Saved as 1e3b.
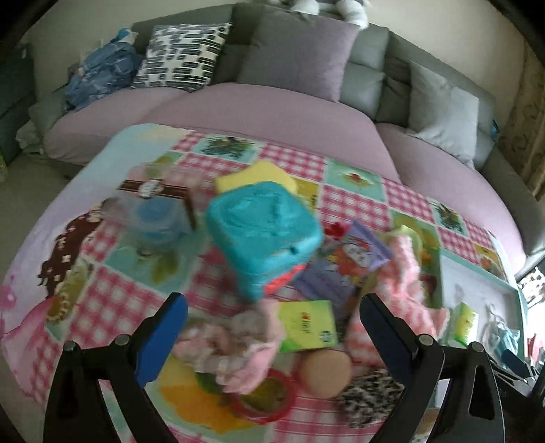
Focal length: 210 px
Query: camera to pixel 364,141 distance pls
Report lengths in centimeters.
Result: 51.6 cm
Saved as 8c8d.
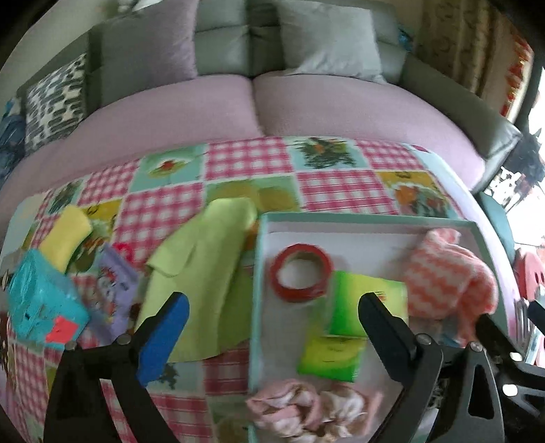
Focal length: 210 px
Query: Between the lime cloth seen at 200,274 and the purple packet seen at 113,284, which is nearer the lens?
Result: the purple packet
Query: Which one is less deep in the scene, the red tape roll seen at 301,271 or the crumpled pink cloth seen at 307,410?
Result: the crumpled pink cloth
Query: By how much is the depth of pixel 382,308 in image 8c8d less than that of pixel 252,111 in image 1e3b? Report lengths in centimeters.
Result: 45.1 cm
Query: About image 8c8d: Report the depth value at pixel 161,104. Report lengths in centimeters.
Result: 46.6 cm
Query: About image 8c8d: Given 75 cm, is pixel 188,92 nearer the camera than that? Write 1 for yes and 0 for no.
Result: 1
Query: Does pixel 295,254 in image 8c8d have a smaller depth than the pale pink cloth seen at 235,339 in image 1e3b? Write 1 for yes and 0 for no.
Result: 0
